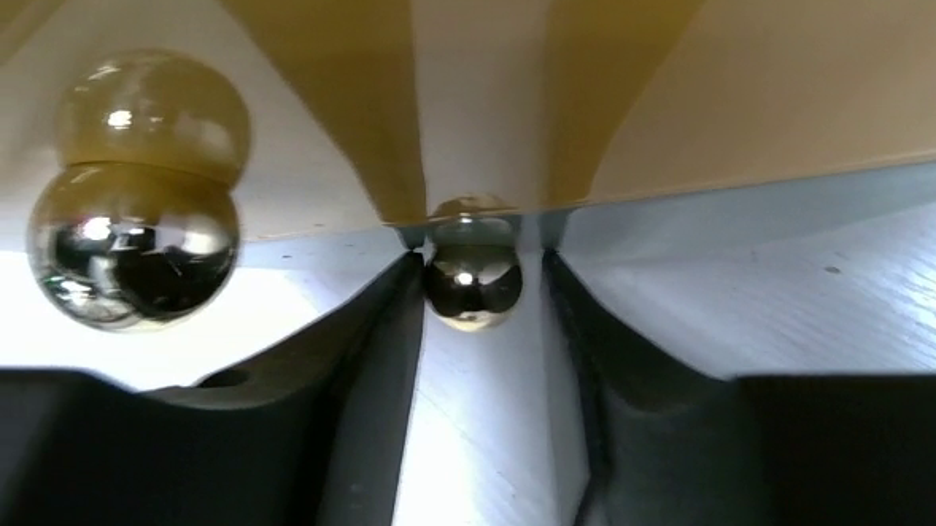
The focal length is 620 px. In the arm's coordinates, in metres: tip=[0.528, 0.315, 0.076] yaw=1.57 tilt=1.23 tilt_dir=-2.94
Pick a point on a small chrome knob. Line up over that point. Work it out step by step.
Small chrome knob: at (471, 286)
Where the gripper would land: (482, 267)
Gap right in the image ≈ 0.005 m
Gap up in the image ≈ -0.006 m
Image right, in the arm's axes = (cos(yaw), sin(yaw)) = (cos(1.57), sin(1.57)) = (0.001, 1.000)
Image up, in the arm's axes = (-sin(yaw), cos(yaw)) = (-1.000, 0.001)
Move = gap right × image right + gap up × image up = 0.005 × (0.001, 1.000) + (-0.006) × (-1.000, 0.001) = (0.006, 0.005) m
Goal = tip + move = (0.528, 0.315) + (0.006, 0.005) = (0.534, 0.320) m
Distance to move = √(0.006² + 0.005²) = 0.008 m
Lined up before the move (within 0.02 m)? 0.008 < 0.02, so yes
